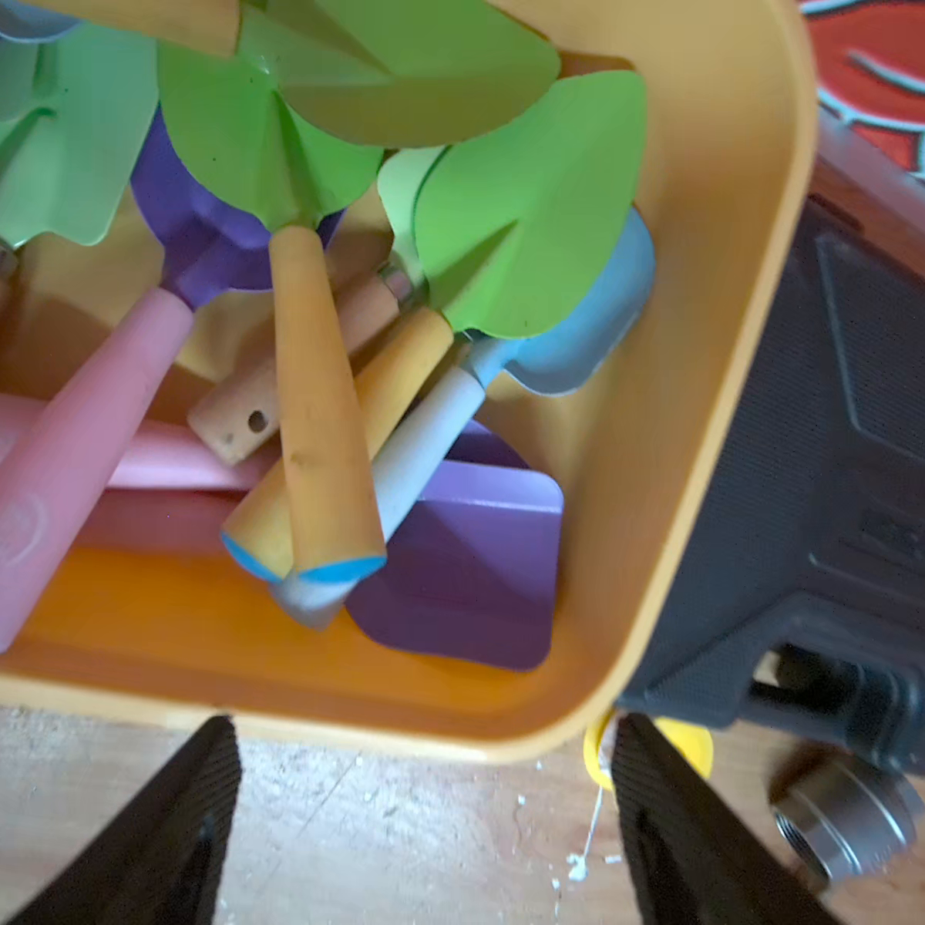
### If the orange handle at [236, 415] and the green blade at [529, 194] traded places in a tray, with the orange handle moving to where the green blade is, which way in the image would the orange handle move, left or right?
right

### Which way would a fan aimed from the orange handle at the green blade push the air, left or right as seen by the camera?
right

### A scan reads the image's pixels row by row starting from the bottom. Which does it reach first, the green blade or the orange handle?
the orange handle

